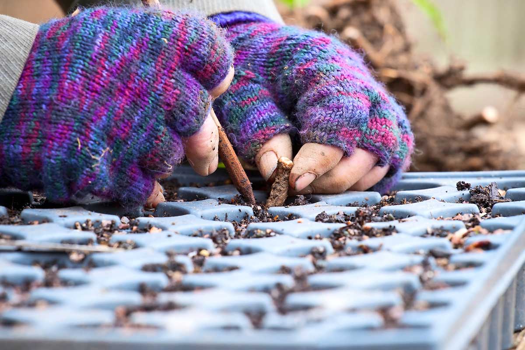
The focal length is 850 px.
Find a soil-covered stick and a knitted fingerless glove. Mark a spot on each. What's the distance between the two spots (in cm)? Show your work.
Soil-covered stick: pixel (233, 164), depth: about 44.8 cm
Knitted fingerless glove: pixel (308, 94), depth: about 44.3 cm
Offset in the image plane: about 5.4 cm
Depth offset = 44.8 - 44.3 = 0.5 cm
Distance = sqrt(offset in the image plane^2 + depth offset^2) = sqrt(5.4^2 + 0.5^2) = 5.4 cm
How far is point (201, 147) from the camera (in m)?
0.418
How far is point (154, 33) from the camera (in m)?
0.398
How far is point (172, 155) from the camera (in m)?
0.403
